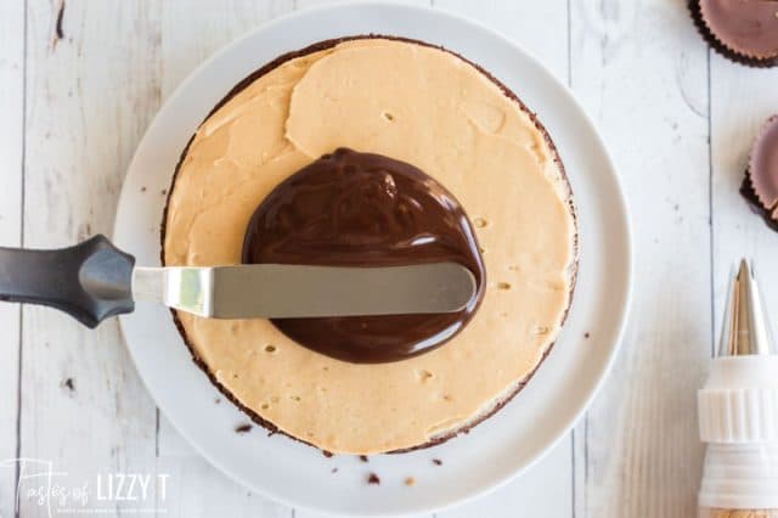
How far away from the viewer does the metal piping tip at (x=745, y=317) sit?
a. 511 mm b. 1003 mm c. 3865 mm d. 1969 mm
a. 511 mm
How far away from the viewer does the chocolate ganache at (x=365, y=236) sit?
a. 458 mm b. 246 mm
a. 458 mm
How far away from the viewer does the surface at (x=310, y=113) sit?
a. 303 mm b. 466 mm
b. 466 mm
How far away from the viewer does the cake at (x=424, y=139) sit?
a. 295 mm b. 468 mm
b. 468 mm
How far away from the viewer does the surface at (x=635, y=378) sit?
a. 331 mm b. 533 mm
b. 533 mm
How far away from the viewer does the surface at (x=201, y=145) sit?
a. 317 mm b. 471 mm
b. 471 mm
